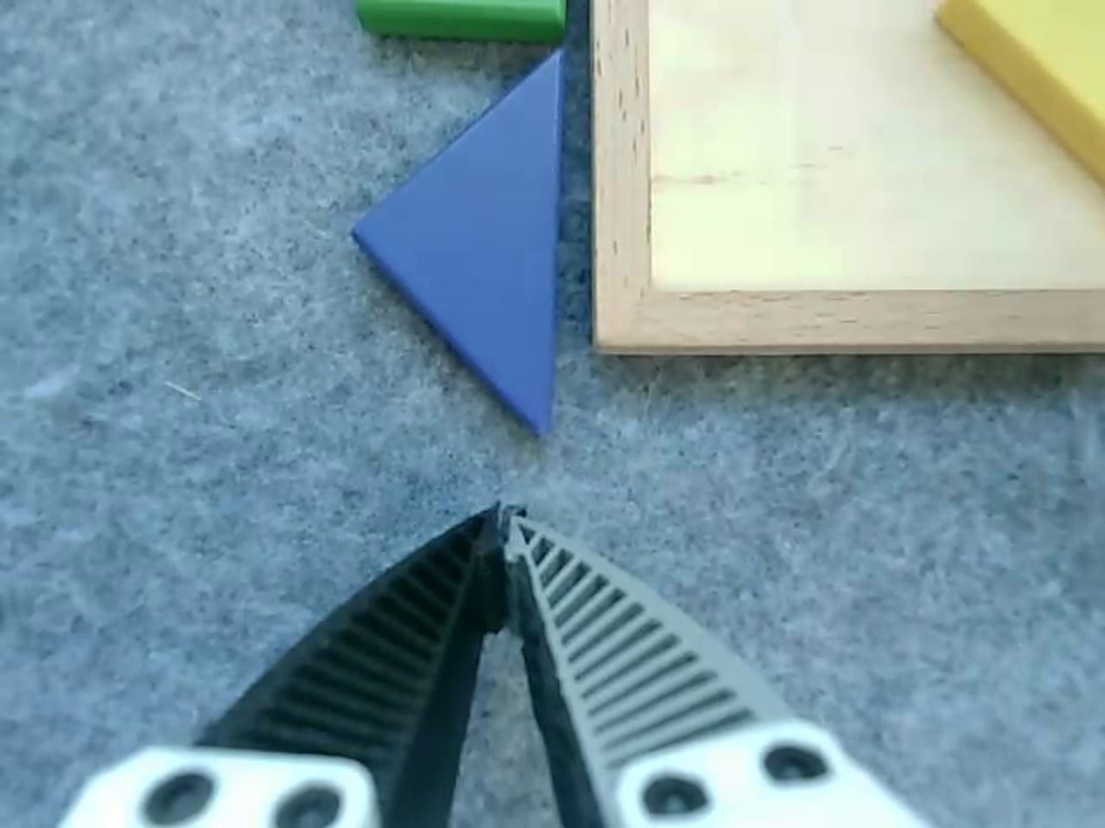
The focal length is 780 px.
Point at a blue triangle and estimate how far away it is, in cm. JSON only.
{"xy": [486, 259], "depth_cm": 12.7}
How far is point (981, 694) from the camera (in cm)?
13.1
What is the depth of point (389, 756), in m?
0.08
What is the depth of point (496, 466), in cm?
13.4
